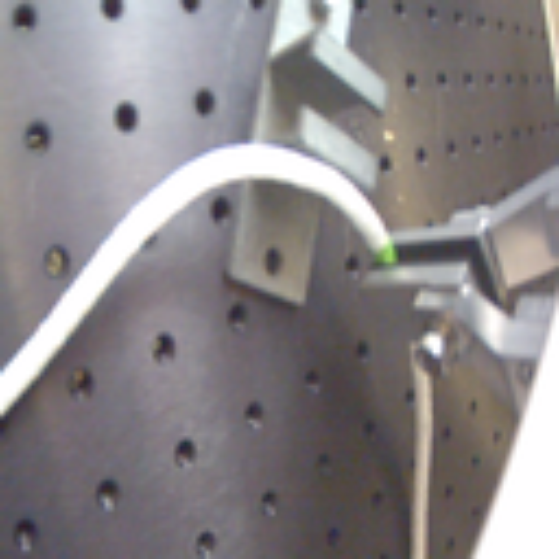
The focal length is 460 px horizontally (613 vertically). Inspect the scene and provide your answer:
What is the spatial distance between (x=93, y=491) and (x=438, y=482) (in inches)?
6.22

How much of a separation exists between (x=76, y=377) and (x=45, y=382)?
0.061 ft

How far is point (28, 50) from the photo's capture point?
0.321 feet

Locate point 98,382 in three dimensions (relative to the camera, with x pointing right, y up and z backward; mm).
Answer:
(-48, -19, -112)

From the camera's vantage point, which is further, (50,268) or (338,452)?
(338,452)

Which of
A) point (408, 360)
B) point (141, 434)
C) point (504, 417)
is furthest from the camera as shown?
point (504, 417)

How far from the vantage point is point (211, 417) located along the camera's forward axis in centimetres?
13.2

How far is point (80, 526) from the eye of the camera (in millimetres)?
109

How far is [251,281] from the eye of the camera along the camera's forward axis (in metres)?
0.135

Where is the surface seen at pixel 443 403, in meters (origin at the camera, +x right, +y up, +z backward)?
(0.074, -0.042, -0.201)

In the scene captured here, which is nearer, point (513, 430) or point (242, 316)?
point (242, 316)

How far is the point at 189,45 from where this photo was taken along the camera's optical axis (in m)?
0.124

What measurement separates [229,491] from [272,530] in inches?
0.87

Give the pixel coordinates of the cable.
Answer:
(185, 181)

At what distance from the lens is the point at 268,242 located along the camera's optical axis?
0.138m

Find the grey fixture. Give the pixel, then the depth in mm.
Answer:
(286, 224), 142 mm

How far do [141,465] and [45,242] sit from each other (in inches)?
2.05

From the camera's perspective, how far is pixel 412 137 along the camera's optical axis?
0.600 ft

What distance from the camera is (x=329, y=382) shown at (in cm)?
15.9
